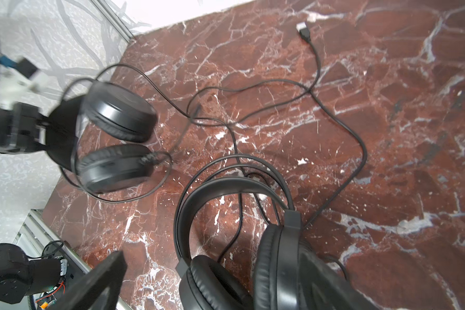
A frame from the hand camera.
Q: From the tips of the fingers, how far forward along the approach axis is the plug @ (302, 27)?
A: That'd be 0.37 m.
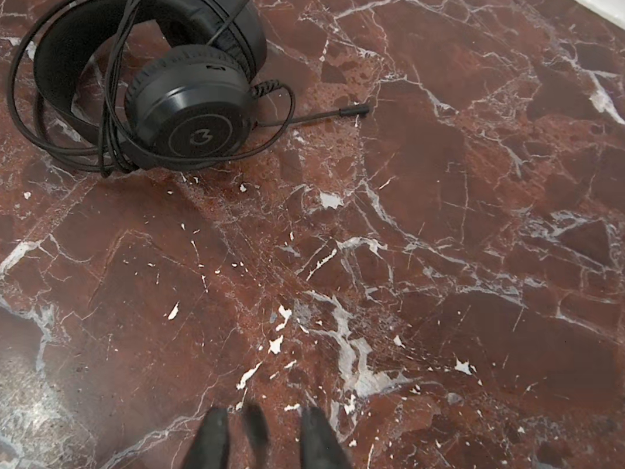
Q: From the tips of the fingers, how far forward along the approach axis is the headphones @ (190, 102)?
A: That'd be 0.21 m.
